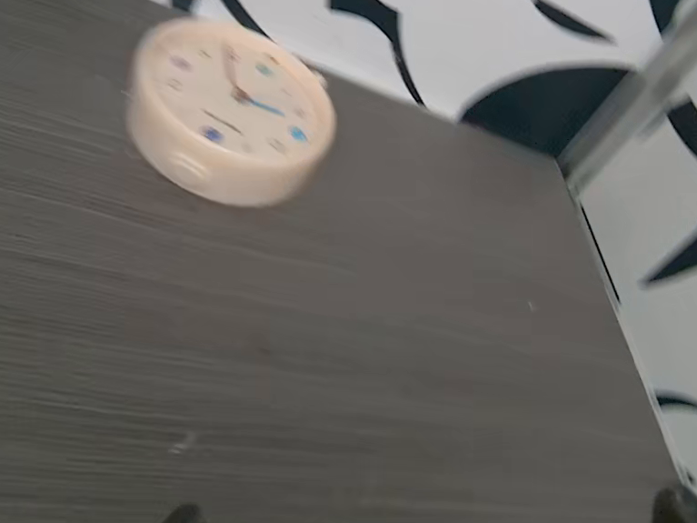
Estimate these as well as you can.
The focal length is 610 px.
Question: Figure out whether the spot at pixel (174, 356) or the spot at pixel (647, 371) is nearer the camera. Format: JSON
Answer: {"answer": "spot at pixel (174, 356)"}

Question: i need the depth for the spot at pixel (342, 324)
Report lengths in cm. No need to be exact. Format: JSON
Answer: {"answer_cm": 36}

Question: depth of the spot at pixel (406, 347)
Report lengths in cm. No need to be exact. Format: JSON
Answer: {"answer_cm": 37}

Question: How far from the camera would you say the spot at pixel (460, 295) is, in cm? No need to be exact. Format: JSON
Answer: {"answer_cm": 42}

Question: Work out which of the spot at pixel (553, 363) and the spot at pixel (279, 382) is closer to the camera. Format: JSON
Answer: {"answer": "spot at pixel (279, 382)"}

